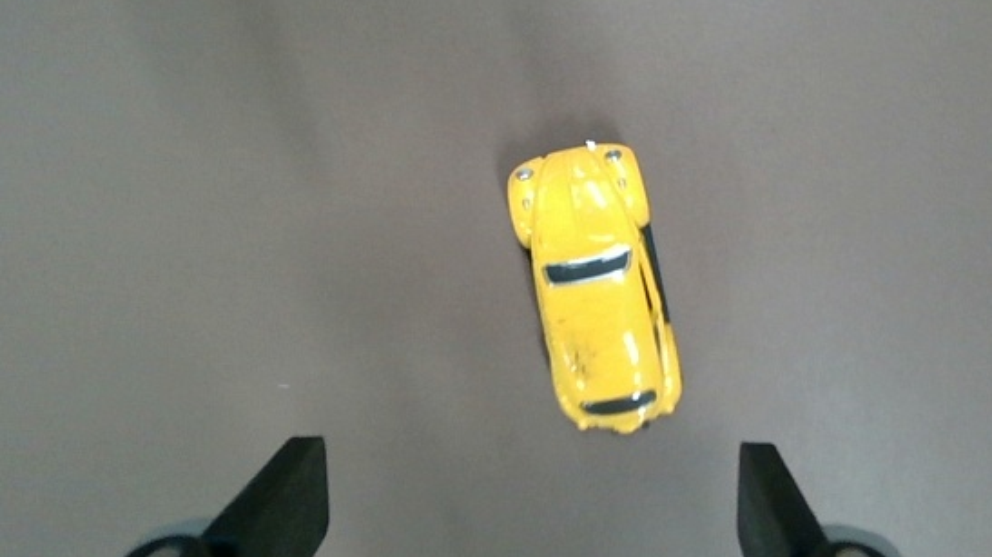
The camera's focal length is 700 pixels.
Question: How far forward along the gripper's pointing direction does the car sit relative to the gripper's fingertips? Answer in m. Return JSON.
Answer: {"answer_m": 0.068}

Question: How should I move — left/right, up/down — so the gripper aims at the car? Answer in m. Return JSON. Count left and up as positive.
Answer: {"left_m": -0.014, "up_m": 0.022}

